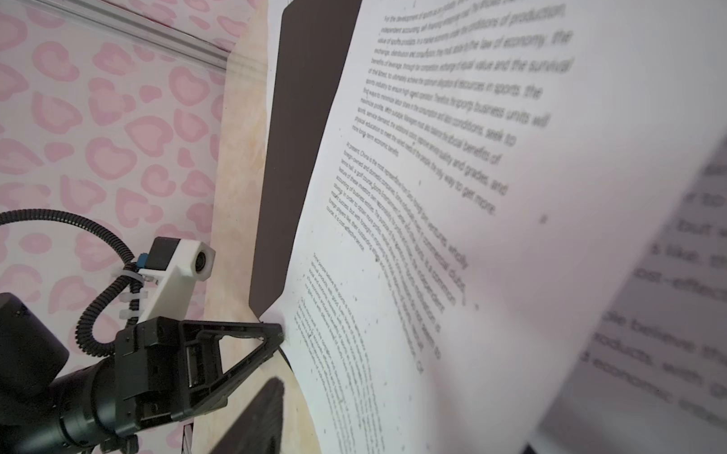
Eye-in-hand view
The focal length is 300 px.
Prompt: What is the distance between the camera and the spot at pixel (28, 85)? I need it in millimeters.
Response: 497 millimeters.

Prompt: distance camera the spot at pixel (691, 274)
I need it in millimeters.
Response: 70 millimeters.

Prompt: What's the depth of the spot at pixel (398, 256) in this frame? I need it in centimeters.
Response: 14.8 centimeters.

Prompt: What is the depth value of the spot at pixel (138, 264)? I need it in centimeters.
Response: 27.3 centimeters.

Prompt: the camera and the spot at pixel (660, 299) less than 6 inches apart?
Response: Yes.

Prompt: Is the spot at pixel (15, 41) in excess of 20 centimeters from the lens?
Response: Yes.

